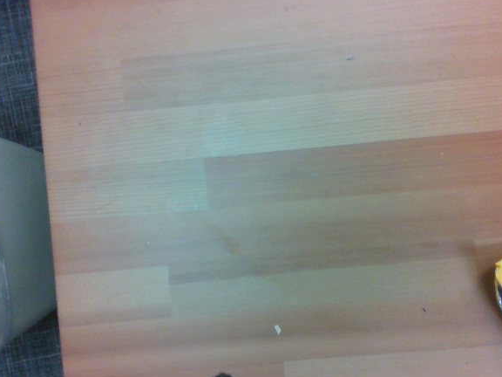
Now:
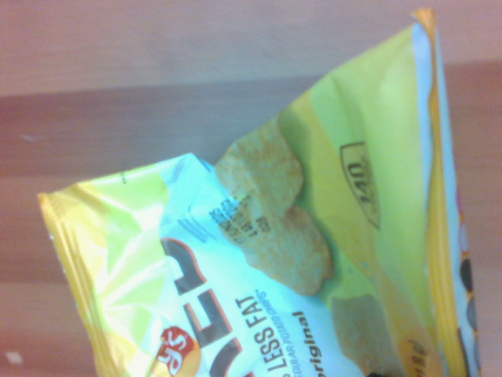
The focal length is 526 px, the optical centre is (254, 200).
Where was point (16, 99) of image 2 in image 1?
[287, 156]
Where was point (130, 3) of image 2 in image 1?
[369, 96]
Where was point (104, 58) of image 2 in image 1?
[350, 128]
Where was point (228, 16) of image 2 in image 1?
[432, 103]
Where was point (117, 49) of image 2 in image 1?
[359, 122]
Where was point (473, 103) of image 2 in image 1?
out of view
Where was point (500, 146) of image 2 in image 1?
out of view
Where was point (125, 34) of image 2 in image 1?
[365, 114]
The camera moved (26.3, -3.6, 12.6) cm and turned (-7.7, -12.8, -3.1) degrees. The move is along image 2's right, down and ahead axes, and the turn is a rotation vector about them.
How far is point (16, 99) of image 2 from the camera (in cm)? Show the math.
Same point in image 1: (287, 156)
Lens distortion: small
Corrected for the turn = (287, 156) rotated by (7.7, 12.8, 3.1) degrees = (415, 85)
Shift in x = 415 − 16 = 399 px
Pixels from centre = 415 − 254 = 161 px
Depth = (focal length × move right − pixels from centre × move ahead) / shift = (526 × 26.3 − 161 × 12.6) / 399 = (13833.8 − 2028.6) / 399 = 11805.2 / 399 = 29.6 cm
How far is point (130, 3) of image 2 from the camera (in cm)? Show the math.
Same point in image 1: (369, 96)
Lens distortion: small
Corrected for the turn = (369, 96) rotated by (7.7, 12.8, 3.1) degrees = (517, 19)
Shift in x = 517 − 130 = 387 px
Pixels from centre = 517 − 254 = 263 px
Depth = (focal length × move right − pixels from centre × move ahead) / shift = (526 × 26.3 − 263 × 12.6) / 387 = (13833.8 − 3313.8) / 387 = 10520 / 387 = 27.2 cm
